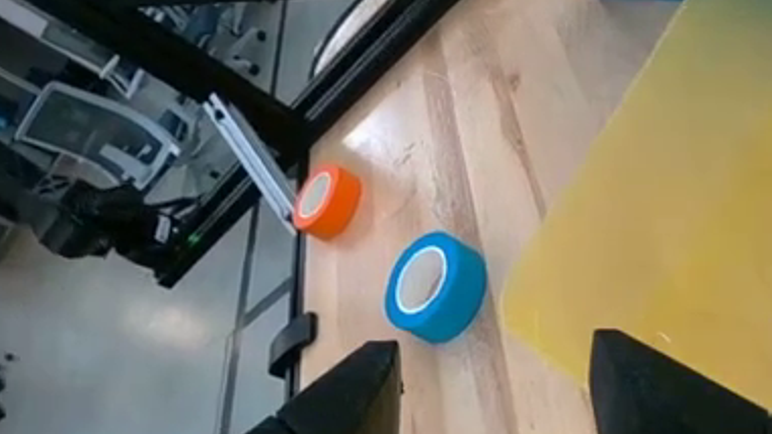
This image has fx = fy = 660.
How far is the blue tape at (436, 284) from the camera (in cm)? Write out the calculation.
Actual size ~ 6.0 cm
Edges: (414, 336), (458, 240)
Size in the image = sqrt((458 - 414)**2 + (336 - 240)**2) = 106 px
Distance from the camera = focal length * actual size / size in the image = 660 * 6.0 / 106 = 37.4 cm
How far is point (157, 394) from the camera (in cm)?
265.1
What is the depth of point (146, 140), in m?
3.29
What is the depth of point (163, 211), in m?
0.77
